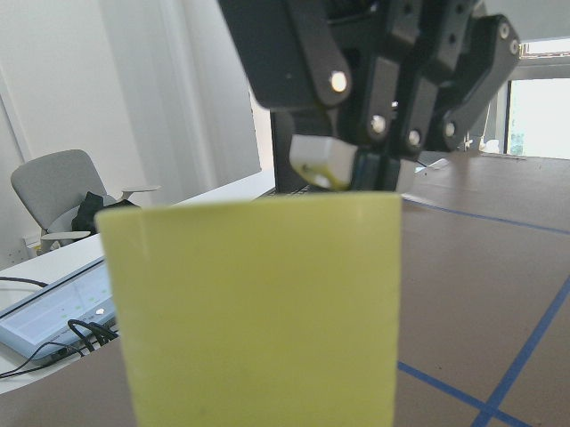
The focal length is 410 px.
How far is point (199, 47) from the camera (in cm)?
211.4
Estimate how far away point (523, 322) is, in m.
0.47
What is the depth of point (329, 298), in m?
0.09
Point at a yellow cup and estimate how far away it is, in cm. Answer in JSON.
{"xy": [258, 306], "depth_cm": 9.1}
